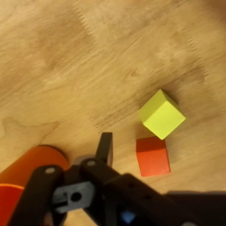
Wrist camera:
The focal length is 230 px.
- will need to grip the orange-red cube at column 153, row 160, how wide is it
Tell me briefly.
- roughly 3.2 centimeters
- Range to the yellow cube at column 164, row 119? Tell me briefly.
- 22.2 centimeters from the camera.
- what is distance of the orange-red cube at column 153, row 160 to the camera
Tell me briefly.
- Somewhere near 24.5 centimeters.
